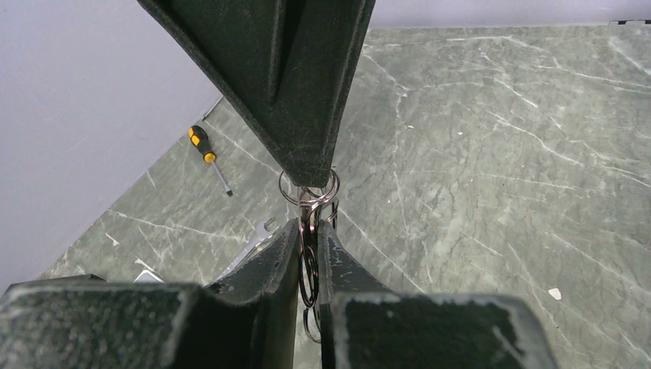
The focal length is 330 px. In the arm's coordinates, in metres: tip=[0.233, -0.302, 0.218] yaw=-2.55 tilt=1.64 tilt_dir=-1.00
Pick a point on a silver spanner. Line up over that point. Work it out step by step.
Silver spanner: at (263, 234)
Spot straight below the gripper: (311, 225)
Offset right in the image ≈ -0.141 m
Offset up in the image ≈ 0.154 m (measured in the arm's xy plane; from this camera angle, the point appears below the landing spot)
Image right, in the arm's axes = (cos(yaw), sin(yaw)) = (cos(-2.55), sin(-2.55)) = (-0.830, -0.558)
Image up, in the arm's axes = (-sin(yaw), cos(yaw)) = (0.558, -0.830)
Move = offset right × image right + offset up × image up = -0.141 × (-0.830, -0.558) + 0.154 × (0.558, -0.830) = (0.203, -0.049) m
Goal = tip + move = (0.233, -0.302) + (0.203, -0.049) = (0.436, -0.351) m
Length of the move = √(0.203² + (-0.049)²) = 0.209 m
Lined up to begin with (within 0.02 m)? 0.209 ≥ 0.02, so no
